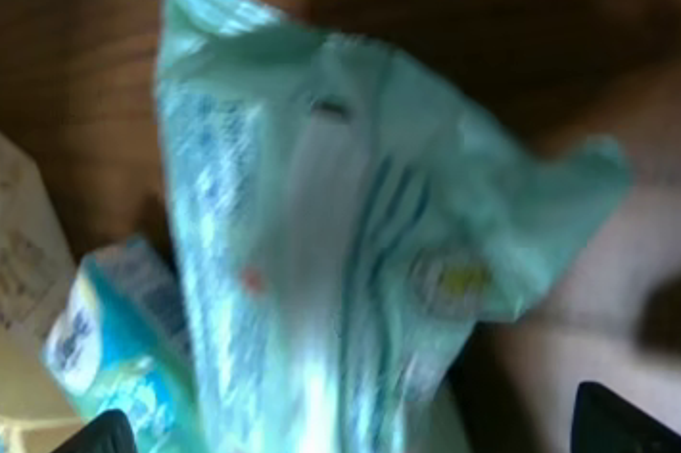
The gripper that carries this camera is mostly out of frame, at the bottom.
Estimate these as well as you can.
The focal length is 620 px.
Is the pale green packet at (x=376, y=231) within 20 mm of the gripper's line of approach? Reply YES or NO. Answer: NO
